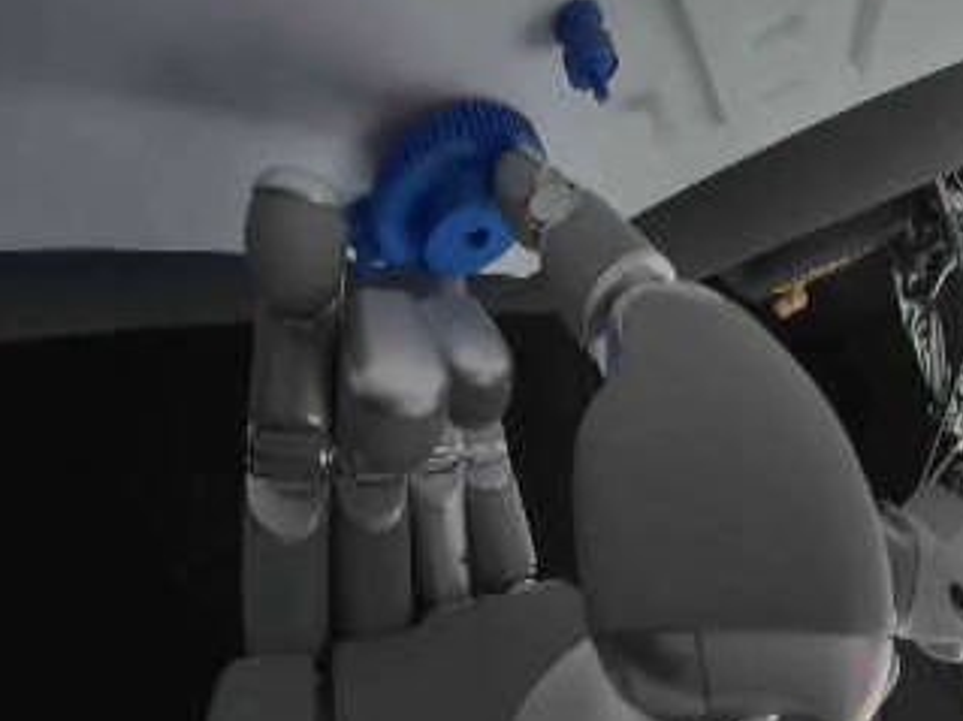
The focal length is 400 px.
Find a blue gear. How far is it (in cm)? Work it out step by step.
Position in the image: (430, 203)
Edges: (446, 107), (446, 273)
Apparent span = 273 - 107 = 166 px
Actual span ≈ 4.7 cm
Depth = focal length × actual span / apparent span = 400 × 4.7 / 166 = 11.3 cm
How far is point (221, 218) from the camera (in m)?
0.111
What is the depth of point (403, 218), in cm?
12.4
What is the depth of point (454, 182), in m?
0.116
